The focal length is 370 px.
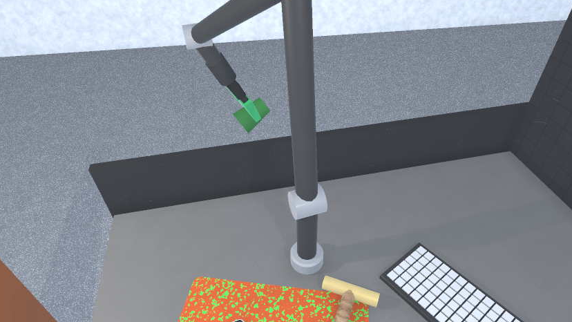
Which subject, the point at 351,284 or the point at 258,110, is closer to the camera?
the point at 351,284

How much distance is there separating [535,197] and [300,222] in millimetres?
642

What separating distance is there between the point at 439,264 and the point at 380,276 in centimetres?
12.7

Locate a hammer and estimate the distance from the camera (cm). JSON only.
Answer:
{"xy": [347, 300], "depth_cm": 70.0}

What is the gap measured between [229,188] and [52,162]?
1.696 meters

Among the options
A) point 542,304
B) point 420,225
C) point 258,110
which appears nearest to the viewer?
point 542,304

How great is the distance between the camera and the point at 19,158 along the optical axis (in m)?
2.188

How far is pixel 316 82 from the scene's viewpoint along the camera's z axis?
9.077 feet

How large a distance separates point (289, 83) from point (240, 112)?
1.700ft

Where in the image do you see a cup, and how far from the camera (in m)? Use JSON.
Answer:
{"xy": [249, 118], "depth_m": 1.034}

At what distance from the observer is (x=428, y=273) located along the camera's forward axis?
748 millimetres

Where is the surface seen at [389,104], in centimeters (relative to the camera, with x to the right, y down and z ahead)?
(71.1, -38.5, 250.4)

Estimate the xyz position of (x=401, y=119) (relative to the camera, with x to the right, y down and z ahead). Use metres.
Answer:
(0.744, -0.271, 2.370)

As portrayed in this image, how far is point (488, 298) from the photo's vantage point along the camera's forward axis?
2.305 feet

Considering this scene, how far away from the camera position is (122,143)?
2269 mm

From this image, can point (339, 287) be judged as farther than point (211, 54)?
No

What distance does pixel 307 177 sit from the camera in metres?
0.622

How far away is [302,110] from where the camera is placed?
552 mm

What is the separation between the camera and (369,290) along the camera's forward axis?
71.5 cm
